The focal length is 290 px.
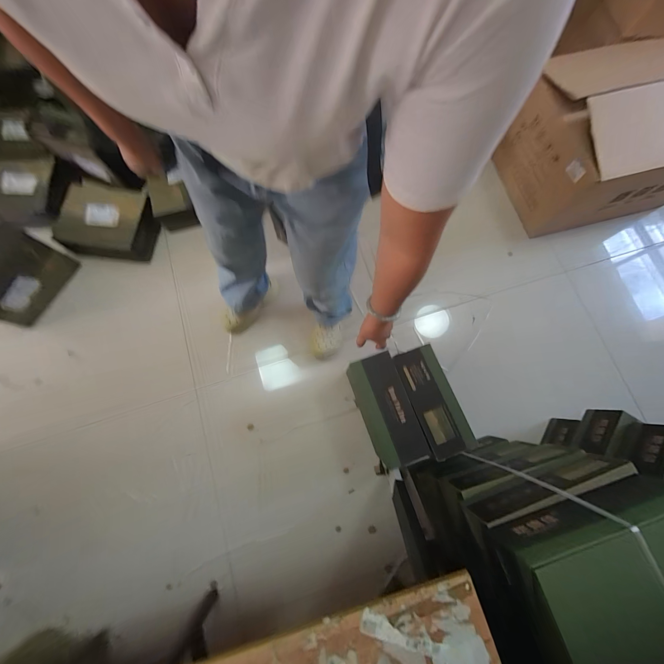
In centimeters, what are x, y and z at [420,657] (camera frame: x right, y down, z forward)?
(10.1, 36.9, 32.7)

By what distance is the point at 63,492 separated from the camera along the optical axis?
1123 mm

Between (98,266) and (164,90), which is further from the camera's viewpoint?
(98,266)

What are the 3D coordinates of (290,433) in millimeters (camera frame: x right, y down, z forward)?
(-157, 385, 1097)

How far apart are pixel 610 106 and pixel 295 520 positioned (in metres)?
2.058

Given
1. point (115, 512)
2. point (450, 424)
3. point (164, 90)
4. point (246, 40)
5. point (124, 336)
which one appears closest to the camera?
point (246, 40)

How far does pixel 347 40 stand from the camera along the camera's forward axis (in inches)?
6.51

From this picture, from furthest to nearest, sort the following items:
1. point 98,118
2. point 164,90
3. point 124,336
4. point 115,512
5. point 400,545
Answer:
point 124,336, point 115,512, point 400,545, point 98,118, point 164,90

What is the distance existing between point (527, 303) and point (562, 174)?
61.5 centimetres

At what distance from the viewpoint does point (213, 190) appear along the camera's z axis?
55.7 centimetres

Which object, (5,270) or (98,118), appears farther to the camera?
(5,270)

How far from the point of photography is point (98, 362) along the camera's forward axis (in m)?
1.270

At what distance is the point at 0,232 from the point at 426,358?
5.272 ft

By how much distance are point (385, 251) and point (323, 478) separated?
926mm

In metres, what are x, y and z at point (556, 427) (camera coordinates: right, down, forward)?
(0.817, 0.348, 1.051)

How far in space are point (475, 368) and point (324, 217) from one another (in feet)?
4.674

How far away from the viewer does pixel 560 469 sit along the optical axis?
0.653m

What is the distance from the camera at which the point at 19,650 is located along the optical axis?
934 millimetres

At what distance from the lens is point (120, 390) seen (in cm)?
128.8

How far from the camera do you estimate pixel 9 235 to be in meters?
1.082

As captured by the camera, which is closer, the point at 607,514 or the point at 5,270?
the point at 607,514

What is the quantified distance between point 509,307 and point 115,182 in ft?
6.396

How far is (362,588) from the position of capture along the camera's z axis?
93.8 centimetres
